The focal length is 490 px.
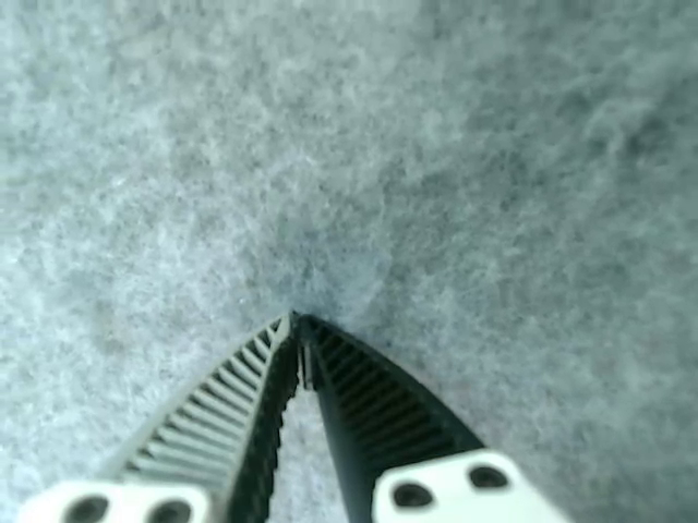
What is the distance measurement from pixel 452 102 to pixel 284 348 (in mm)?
71

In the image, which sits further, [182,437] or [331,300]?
[331,300]

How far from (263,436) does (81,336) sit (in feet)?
0.284

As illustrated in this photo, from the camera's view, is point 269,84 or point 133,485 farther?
point 269,84

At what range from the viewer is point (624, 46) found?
11.0cm

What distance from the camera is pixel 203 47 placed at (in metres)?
0.121

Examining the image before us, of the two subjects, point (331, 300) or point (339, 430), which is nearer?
point (339, 430)

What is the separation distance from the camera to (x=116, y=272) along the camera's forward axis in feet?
0.466

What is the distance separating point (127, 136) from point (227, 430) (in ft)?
0.273

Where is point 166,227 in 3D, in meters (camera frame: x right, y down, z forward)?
(-0.048, -0.009, 0.136)

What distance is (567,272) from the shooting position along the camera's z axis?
4.98 inches

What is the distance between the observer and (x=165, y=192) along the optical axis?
0.437 ft

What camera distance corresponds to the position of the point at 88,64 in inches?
4.92

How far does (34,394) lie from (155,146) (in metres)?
0.092

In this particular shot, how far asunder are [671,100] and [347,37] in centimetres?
7.5

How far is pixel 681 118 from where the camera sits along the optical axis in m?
0.113

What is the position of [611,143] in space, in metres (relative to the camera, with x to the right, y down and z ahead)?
(0.064, -0.027, 0.117)

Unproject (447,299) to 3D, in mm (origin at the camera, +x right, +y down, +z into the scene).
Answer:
(29, 11, 133)

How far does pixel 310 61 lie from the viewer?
11.9cm

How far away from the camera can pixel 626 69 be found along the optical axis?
0.112 metres

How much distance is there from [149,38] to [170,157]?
29mm
